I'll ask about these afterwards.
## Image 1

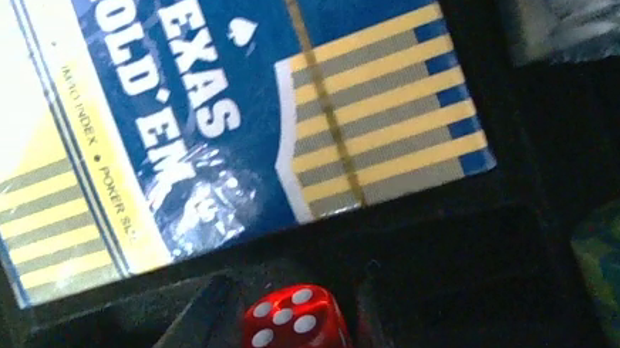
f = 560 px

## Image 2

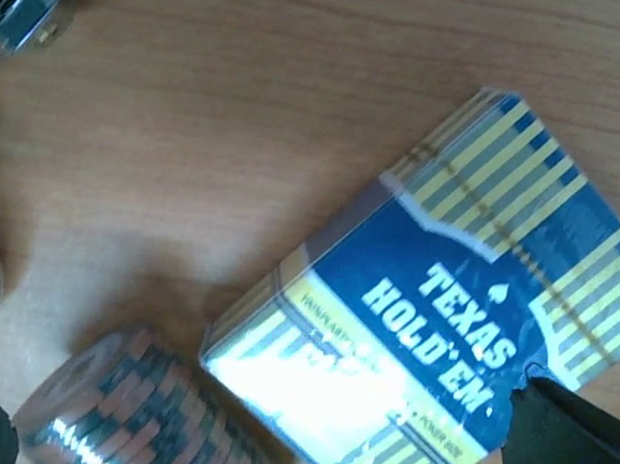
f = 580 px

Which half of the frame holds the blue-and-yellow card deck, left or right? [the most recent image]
right
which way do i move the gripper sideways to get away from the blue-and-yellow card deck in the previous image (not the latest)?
right
